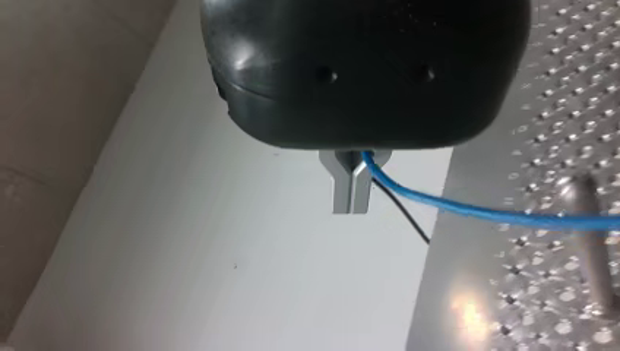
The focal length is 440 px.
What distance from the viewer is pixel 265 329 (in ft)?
4.041

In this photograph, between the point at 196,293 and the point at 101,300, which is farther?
the point at 101,300

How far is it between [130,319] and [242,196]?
23.26 inches

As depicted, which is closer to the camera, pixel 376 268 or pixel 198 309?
pixel 376 268

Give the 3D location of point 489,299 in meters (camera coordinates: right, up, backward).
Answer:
(0.114, -0.072, -0.293)

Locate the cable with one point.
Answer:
(474, 212)

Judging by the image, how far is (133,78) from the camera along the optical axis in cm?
239.6

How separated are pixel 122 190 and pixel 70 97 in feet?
1.883

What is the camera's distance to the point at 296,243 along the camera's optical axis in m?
1.300

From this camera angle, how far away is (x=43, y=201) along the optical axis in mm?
2061

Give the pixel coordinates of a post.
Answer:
[594,244]

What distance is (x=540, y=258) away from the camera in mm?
287

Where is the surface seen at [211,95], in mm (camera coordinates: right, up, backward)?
(-452, 408, -1936)

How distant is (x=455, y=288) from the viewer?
0.308 m

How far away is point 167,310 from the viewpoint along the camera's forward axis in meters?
1.487

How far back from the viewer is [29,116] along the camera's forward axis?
200.9 centimetres

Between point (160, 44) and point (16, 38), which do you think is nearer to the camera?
point (16, 38)

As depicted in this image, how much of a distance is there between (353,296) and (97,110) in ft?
5.817

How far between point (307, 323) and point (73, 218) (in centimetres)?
149.1
